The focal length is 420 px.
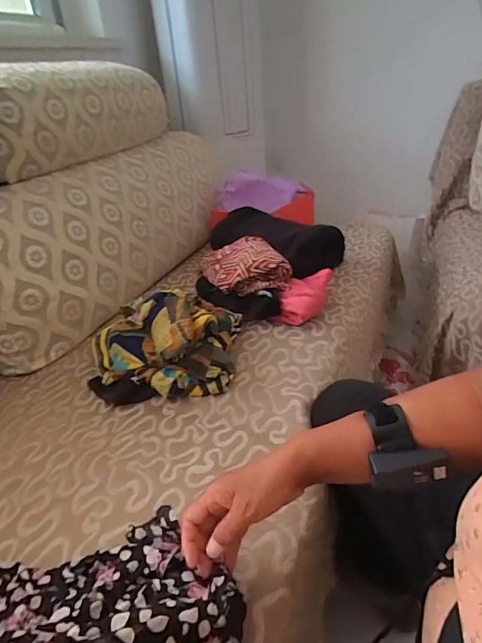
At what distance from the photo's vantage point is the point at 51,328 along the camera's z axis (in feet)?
2.87

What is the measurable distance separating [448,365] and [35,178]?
1.03 m

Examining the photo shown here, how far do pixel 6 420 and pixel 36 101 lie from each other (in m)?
0.67

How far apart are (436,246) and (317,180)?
44.8cm

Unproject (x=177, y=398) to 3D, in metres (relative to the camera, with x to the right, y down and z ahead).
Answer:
(-0.113, 0.138, 0.752)

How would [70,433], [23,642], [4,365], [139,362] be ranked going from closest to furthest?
[23,642]
[70,433]
[139,362]
[4,365]

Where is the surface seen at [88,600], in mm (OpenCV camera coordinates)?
(-141, 258, 389)

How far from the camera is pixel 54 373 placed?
853 millimetres

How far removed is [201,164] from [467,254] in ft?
2.70

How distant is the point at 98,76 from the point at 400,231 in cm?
106.7

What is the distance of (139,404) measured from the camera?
29.83 inches

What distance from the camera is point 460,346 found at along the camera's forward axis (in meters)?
0.97

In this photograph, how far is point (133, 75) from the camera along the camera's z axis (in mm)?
1106

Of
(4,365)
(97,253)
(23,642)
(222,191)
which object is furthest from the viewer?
(222,191)

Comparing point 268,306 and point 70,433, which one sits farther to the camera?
point 268,306

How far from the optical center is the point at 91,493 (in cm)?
58.2

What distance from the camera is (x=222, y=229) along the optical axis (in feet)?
3.38

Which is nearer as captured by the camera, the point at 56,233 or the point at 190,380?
the point at 190,380

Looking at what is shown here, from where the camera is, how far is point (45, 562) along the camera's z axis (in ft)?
1.62

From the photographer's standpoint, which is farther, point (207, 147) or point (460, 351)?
point (207, 147)

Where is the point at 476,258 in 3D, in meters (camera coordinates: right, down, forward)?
(0.605, -0.163, 1.083)

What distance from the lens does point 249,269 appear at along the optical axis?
0.89 meters

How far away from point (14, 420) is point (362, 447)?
0.60 meters
